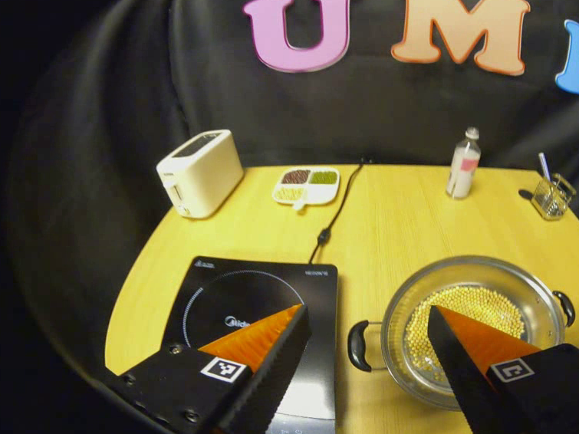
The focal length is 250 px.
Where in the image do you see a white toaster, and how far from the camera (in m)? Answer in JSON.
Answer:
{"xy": [200, 173], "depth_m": 0.540}

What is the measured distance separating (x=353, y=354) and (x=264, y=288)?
168 mm

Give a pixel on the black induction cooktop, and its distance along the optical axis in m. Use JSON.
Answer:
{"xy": [238, 300], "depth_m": 0.347}

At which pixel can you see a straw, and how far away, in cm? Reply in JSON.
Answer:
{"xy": [544, 166], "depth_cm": 32.4}

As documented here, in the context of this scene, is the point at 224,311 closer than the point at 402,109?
Yes

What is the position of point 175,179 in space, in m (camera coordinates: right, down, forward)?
(-0.270, -0.091, 0.520)

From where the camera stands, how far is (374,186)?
0.585 m

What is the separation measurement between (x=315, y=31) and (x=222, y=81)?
0.955 ft

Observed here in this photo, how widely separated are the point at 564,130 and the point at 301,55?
29.25 inches

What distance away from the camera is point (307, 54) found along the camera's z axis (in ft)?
1.453

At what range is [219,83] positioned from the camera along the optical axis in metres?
0.571

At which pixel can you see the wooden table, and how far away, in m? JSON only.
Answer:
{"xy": [400, 226], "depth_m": 0.457}

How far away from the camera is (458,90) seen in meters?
0.390

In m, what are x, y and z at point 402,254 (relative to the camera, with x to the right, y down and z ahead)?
(0.198, 0.081, 0.401)

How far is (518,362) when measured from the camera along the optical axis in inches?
1.80

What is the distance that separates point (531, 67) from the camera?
0.813 ft

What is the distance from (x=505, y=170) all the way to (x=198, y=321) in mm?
904

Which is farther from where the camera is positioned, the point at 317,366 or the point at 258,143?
the point at 258,143

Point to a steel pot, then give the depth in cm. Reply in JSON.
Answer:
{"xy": [468, 269], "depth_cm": 27.3}

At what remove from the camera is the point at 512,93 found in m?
0.325

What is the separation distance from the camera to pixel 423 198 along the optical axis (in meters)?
0.511

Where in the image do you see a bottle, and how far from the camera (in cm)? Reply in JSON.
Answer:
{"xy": [464, 162], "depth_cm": 40.7}

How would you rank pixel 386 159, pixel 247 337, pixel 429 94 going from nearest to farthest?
pixel 247 337
pixel 429 94
pixel 386 159
